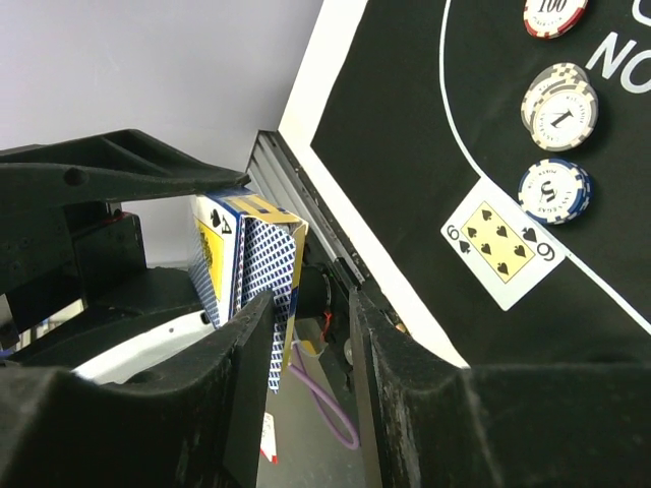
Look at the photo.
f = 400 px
Input: I want to know how far the spade card at (501, 251) is from the camera. Roughly is fine.
Output: It's about 302 millimetres away.
Input: So how far is the spade card at (501, 251) from the surface at (161, 85)? Roughly is fine.
Output: Roughly 472 millimetres in a straight line.
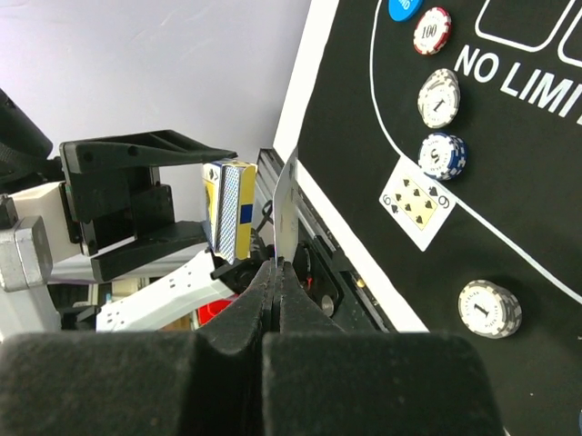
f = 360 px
Input: I want to know how far the deck box at (230, 210) is from the camera. Roughly is fine.
Output: It's about 241 millimetres away.
Input: So how far is the deck box at (230, 210) from the surface at (260, 93)? Roughly is fine.
Output: Roughly 492 millimetres in a straight line.
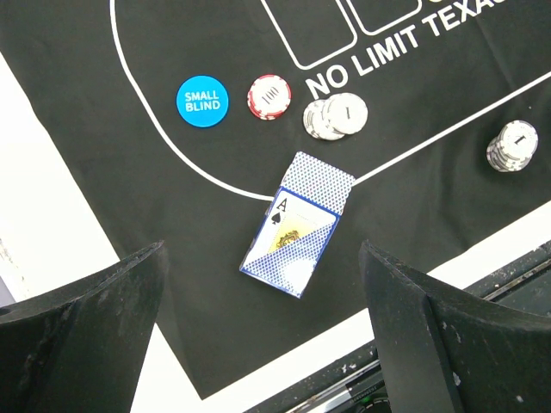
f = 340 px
Input: I want to know how far the surface at (6, 292) is from the camera. Roughly is fine.
Output: It's about 324 millimetres away.
Input: So how far is the blue small-blind disc at (202, 101) from the red chip at (269, 96)? Roughly is fine.
Output: Roughly 66 millimetres in a straight line.
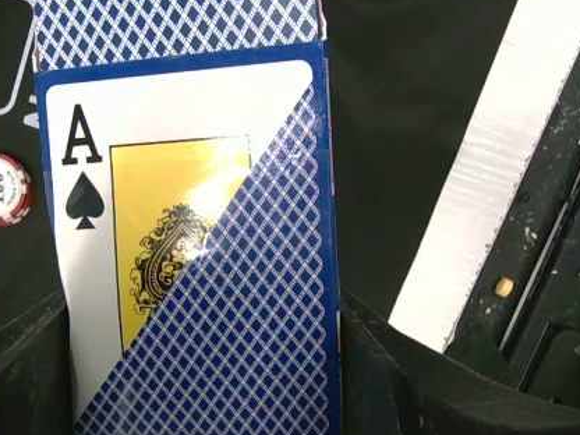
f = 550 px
Input: I want to know how far the surface at (214, 131) is from the camera. Roughly is fine.
Output: It's about 116 millimetres away.
Input: So how far is the surface at (225, 269) from the deck box at (201, 241)? Roughly is fine.
Output: Roughly 8 millimetres in a straight line.
